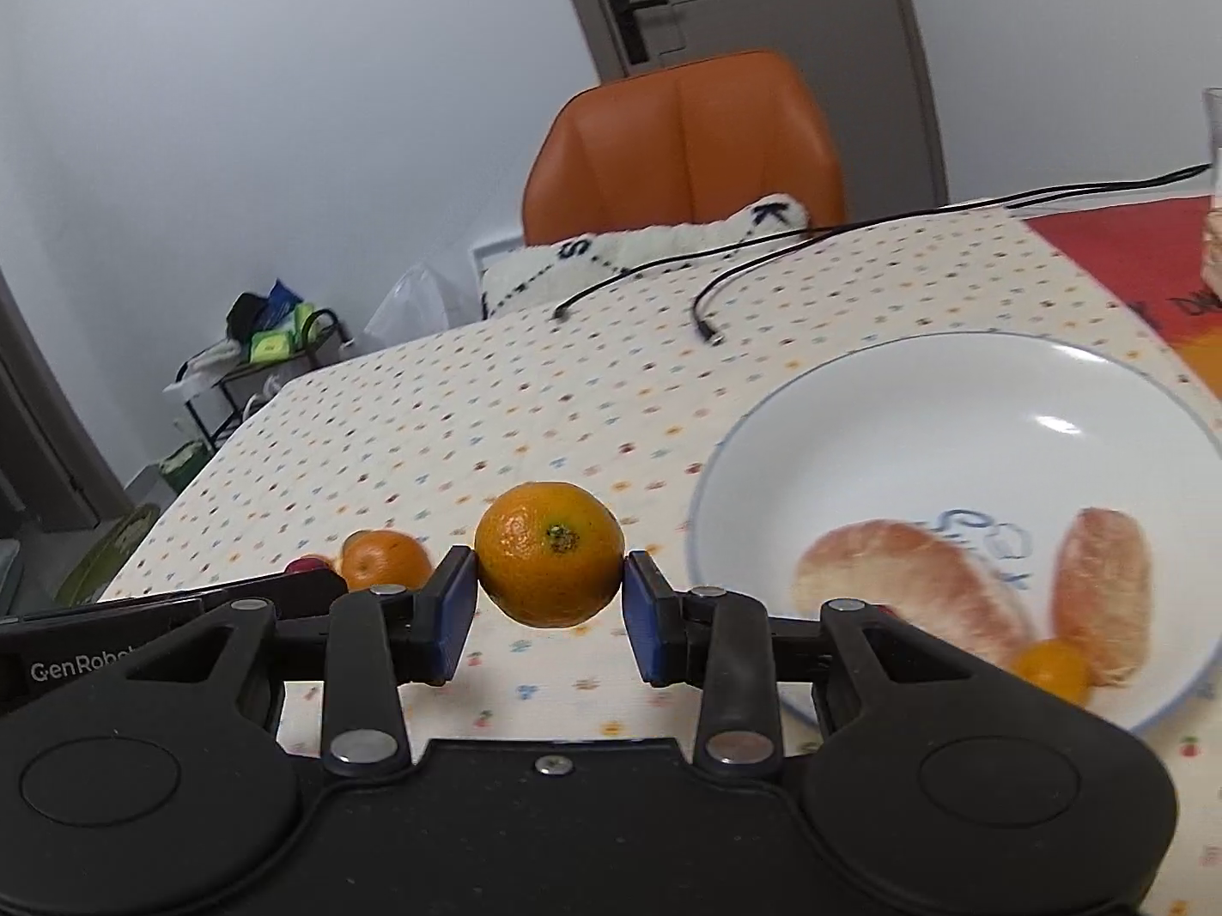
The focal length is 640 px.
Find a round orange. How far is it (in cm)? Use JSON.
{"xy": [550, 566], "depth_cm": 12.4}
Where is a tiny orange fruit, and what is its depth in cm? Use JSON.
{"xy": [1054, 669], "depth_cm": 11.9}
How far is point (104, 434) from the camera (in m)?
2.290
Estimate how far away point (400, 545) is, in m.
0.265
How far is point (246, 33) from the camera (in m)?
1.504
